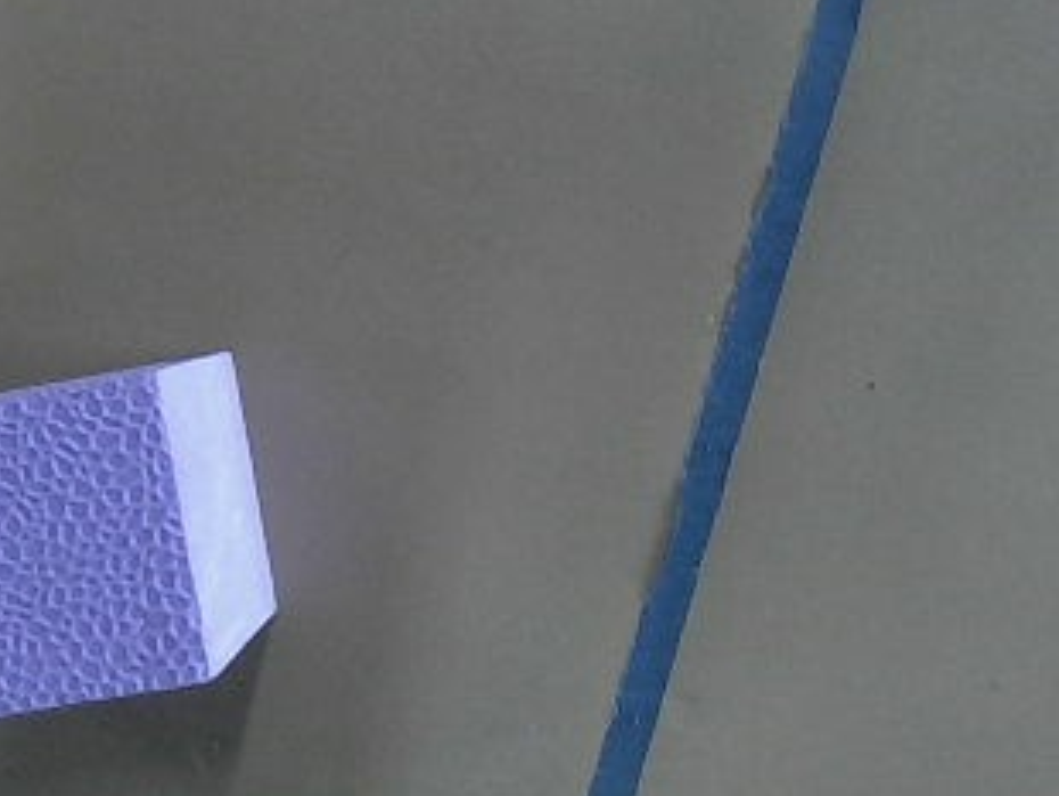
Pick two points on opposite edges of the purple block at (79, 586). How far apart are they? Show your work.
Real size ≈ 6.1 cm
Edges: (43, 388), (101, 700)
Size in the image = sqrt((101 - 43)^2 + (700 - 388)^2) = 317 px
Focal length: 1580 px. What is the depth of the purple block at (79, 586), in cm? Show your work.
Depth = focal length * real size / size in the image = 1580 * 6.1 / 317 = 30.4 cm
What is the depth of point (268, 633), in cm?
36.1
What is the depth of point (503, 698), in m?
0.358
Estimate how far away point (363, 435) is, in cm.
35.7
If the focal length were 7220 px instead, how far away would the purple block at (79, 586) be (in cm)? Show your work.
Depth = focal length * real size / size in the image = 7220 * 6.1 / 317 = 138.9 cm
